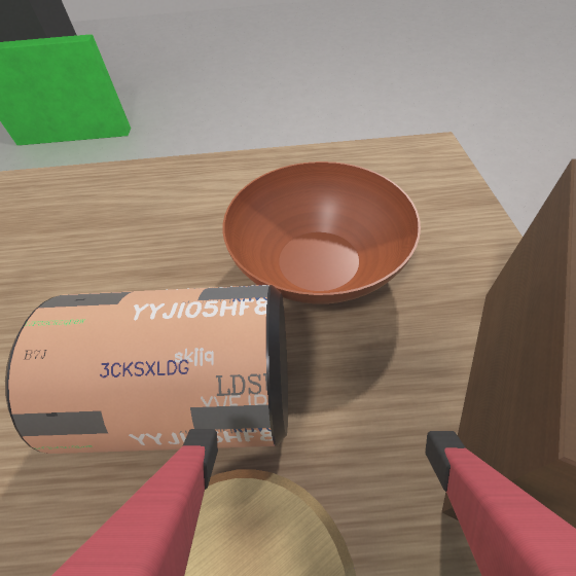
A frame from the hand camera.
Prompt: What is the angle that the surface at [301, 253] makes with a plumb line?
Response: 90 deg

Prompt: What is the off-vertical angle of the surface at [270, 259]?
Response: 54 deg

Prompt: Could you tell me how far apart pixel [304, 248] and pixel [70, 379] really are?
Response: 0.17 meters

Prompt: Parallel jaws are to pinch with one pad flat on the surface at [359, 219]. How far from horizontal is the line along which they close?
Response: 49 deg

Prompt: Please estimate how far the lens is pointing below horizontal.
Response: 52 deg

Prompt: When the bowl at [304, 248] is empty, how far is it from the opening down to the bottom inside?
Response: 0.04 meters

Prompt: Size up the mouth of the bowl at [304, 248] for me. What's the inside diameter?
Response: 0.12 meters

